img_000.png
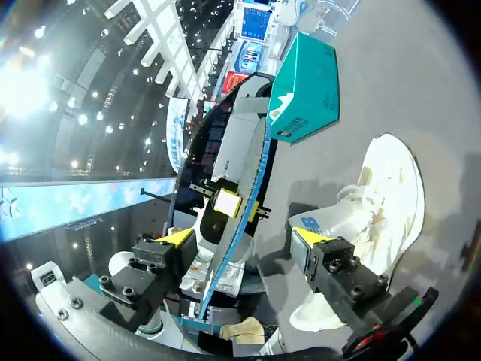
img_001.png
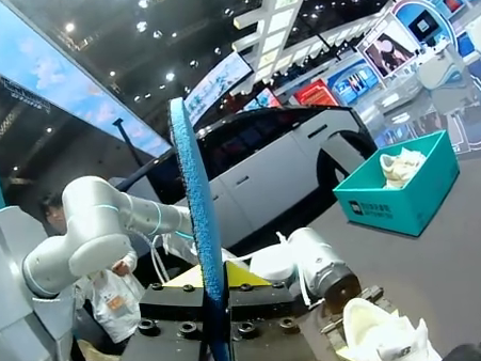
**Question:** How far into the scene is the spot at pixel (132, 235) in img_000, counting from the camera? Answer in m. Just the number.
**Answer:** 5.43

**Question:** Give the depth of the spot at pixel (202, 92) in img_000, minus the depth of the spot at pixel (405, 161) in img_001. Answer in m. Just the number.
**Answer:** 5.79

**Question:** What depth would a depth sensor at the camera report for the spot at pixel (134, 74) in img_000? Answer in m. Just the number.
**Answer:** 3.70

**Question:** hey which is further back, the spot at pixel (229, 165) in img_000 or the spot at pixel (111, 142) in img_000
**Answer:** spot at pixel (111, 142) in img_000

